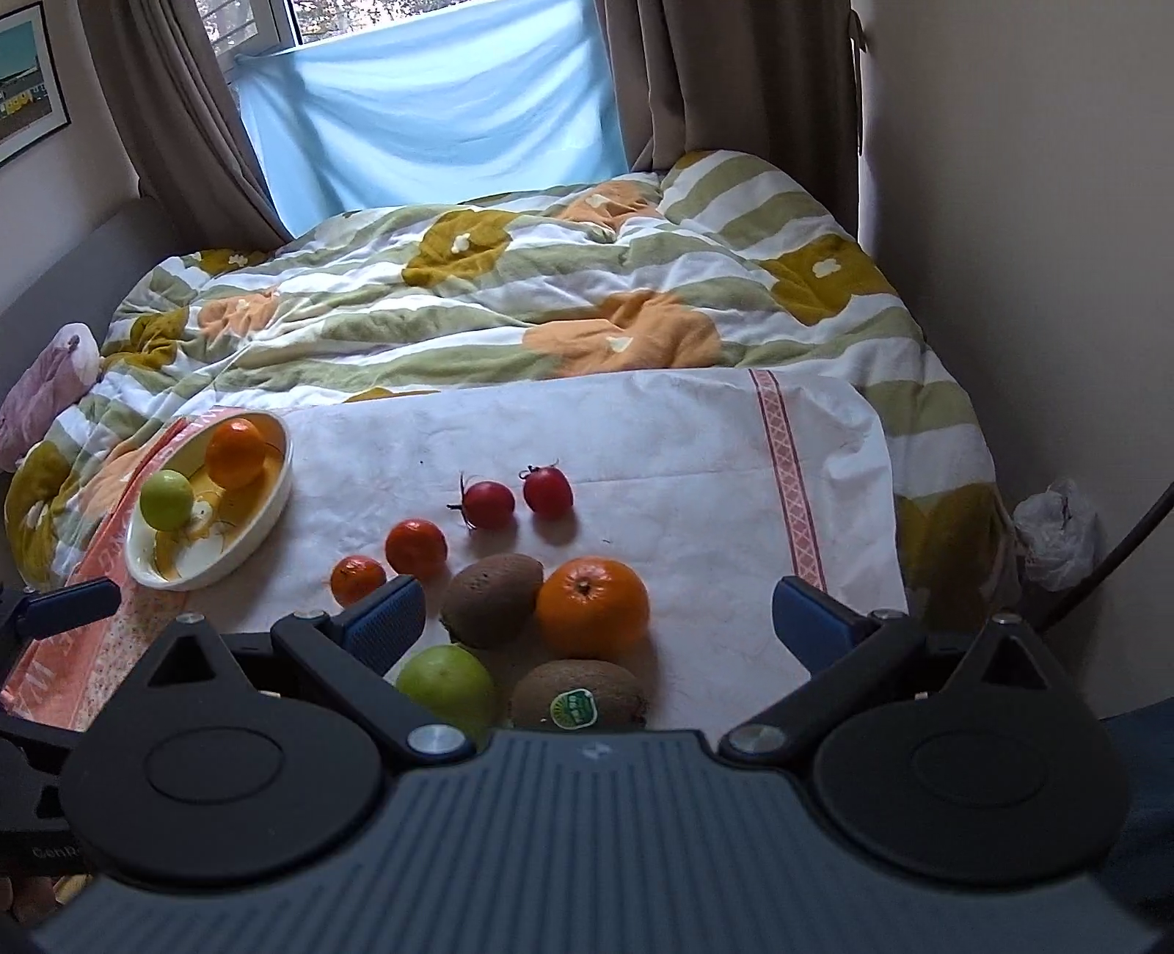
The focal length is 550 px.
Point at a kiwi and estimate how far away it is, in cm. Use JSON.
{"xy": [491, 597], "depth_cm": 27.7}
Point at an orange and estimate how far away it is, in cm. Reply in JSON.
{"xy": [593, 604], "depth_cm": 26.1}
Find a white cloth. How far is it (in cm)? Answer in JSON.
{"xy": [674, 468], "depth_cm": 36.9}
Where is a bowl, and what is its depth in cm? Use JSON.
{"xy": [230, 525], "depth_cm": 38.5}
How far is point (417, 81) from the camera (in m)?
1.244
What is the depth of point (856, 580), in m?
0.269
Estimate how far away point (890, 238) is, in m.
1.092
